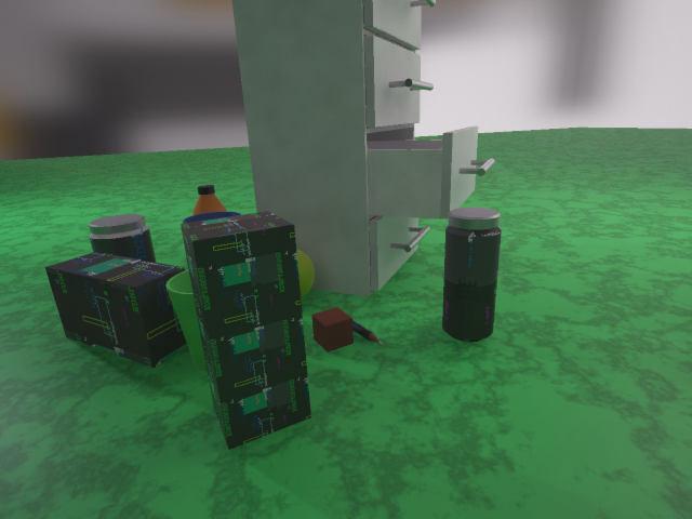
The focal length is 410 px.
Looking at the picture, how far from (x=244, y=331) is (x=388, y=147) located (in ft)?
1.759

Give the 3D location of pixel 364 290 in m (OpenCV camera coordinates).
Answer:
(0.028, 0.046, 0.613)

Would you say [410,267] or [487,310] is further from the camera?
[410,267]

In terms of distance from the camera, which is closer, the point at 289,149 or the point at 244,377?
the point at 244,377

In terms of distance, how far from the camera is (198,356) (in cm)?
44.0

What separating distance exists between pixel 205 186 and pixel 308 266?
0.294 m

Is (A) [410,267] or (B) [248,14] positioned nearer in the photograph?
(B) [248,14]

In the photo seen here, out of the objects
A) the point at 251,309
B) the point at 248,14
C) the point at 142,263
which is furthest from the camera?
the point at 248,14

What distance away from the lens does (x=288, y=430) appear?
0.356m

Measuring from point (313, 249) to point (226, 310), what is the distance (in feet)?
1.090

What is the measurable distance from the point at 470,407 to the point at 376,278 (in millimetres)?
266

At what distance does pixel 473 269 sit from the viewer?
1.460 feet

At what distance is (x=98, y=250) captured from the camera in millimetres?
619

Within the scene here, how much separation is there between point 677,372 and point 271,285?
1.350 feet

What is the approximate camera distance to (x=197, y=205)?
746 mm

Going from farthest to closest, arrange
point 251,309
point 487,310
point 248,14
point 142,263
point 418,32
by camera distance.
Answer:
point 418,32 → point 248,14 → point 142,263 → point 487,310 → point 251,309

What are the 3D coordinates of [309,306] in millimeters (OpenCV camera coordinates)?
(-53, 68, 591)

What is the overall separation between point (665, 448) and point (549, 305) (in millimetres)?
257

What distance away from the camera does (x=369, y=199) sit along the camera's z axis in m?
0.575

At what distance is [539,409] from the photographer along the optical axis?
0.367m

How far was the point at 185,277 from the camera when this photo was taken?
18.26 inches

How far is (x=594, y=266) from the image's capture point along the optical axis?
2.265ft

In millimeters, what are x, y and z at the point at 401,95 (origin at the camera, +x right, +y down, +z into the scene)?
(85, -250, 622)
